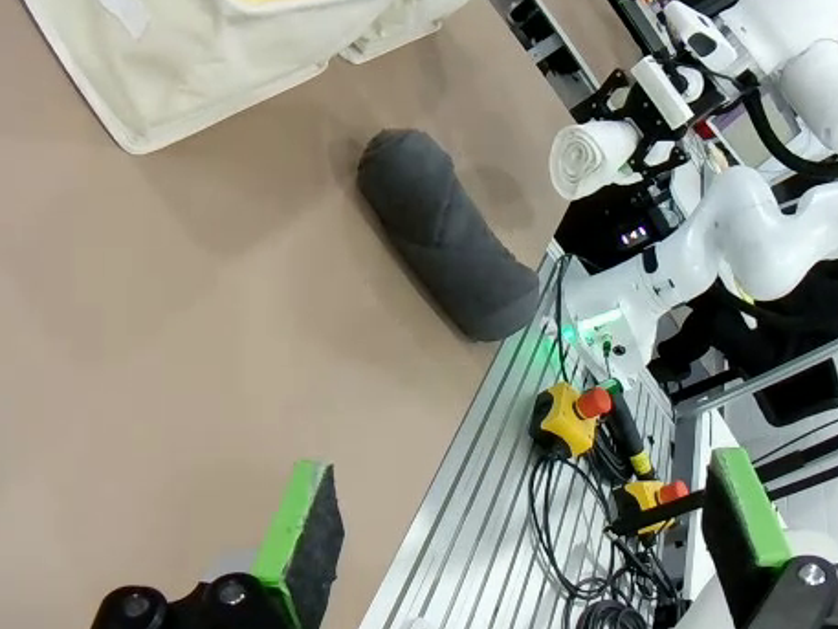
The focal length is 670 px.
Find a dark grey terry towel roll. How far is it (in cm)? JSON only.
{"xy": [433, 222], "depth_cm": 55.1}
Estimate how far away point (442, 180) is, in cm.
55.0
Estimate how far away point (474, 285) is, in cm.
56.7
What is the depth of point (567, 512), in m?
0.868
